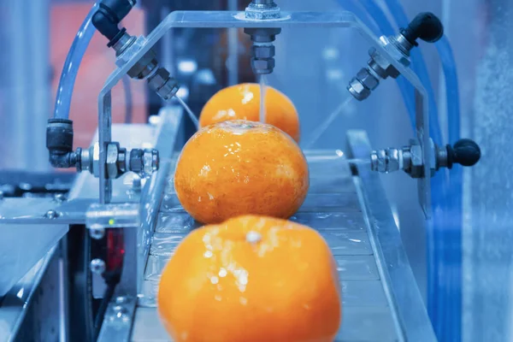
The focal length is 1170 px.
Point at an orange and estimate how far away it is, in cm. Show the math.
Pixel: (241, 173)
Edge pixels: (174, 174), (306, 169)
Apparent size = sqrt((306 - 174)**2 + (174 - 169)**2) = 132 px
Physical size ~ 6.9 cm
Distance from the camera = focal length * physical size / apparent size = 1170 * 6.9 / 132 = 61.2 cm
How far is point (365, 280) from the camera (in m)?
0.589
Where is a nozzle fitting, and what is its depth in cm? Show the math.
Pixel: (262, 49)
Edge pixels: (262, 28), (262, 73)
Apparent size = 73 - 28 = 45 px
Physical size ~ 2.5 cm
Distance from the camera = focal length * physical size / apparent size = 1170 * 2.5 / 45 = 65.0 cm
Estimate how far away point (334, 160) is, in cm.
76.8
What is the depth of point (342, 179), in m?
0.725
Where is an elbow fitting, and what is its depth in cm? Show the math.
Pixel: (61, 144)
Edge pixels: (56, 119), (67, 168)
Apparent size = sqrt((67 - 56)**2 + (168 - 119)**2) = 50 px
Physical size ~ 2.8 cm
Distance from the camera = focal length * physical size / apparent size = 1170 * 2.8 / 50 = 65.5 cm
